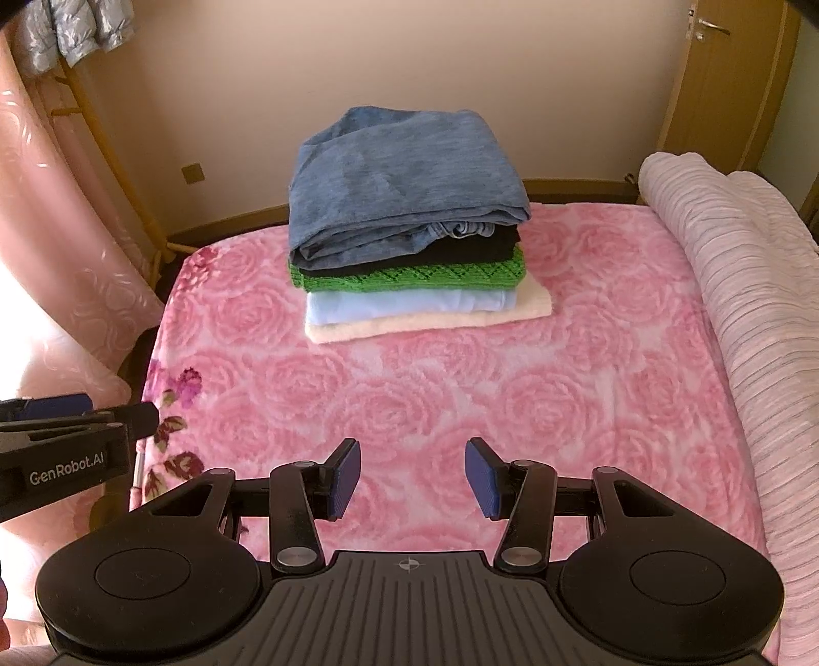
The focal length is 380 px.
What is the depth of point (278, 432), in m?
0.453
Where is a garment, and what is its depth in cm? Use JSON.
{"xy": [382, 183], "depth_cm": 36.5}
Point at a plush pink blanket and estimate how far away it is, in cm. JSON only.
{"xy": [618, 380], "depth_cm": 48.2}
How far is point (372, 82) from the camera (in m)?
1.090
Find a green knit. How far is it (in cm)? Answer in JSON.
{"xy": [507, 273], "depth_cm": 45.6}
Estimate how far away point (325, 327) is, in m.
0.497
